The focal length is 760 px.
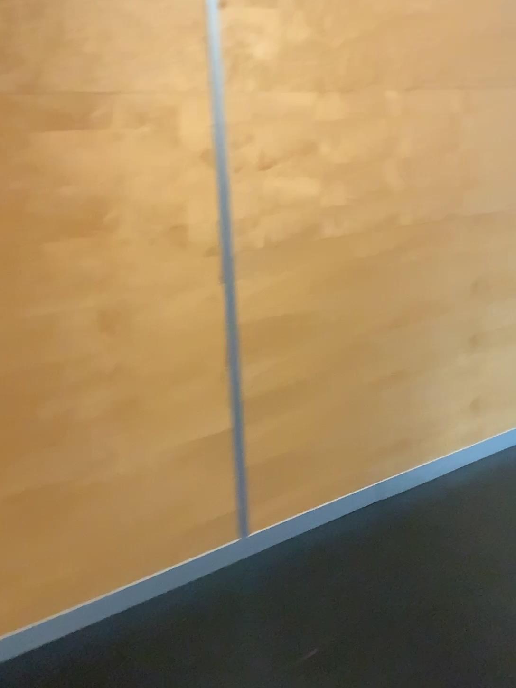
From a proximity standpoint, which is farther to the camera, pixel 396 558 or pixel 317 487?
pixel 317 487

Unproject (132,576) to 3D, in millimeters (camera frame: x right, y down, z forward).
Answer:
(-393, 728, 2413)

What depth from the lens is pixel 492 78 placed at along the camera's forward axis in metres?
3.07

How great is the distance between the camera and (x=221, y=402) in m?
2.53

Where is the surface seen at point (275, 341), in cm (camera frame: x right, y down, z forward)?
(6, -1, 261)

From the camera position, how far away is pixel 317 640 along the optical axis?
2.23 metres

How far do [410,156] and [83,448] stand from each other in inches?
63.6

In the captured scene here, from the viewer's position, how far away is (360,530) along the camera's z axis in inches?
113

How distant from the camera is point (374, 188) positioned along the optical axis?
2770 mm

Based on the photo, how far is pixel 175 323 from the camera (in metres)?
2.36

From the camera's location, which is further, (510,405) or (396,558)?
(510,405)

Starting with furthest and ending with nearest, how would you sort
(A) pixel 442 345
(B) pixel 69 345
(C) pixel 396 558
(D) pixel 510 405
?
(D) pixel 510 405
(A) pixel 442 345
(C) pixel 396 558
(B) pixel 69 345

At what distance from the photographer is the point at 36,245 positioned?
2035mm

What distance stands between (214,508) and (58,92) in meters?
1.42

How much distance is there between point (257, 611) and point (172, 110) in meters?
1.55

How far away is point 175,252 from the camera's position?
231 centimetres

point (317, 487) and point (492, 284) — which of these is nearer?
point (317, 487)

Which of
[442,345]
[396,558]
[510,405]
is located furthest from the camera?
[510,405]

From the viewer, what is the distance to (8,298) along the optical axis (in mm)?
2012

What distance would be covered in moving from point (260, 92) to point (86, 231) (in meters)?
0.75

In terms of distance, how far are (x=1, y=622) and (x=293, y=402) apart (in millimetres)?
1162

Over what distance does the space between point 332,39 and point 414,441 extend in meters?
1.61

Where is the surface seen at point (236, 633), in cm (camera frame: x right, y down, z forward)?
(-6, 85, 228)
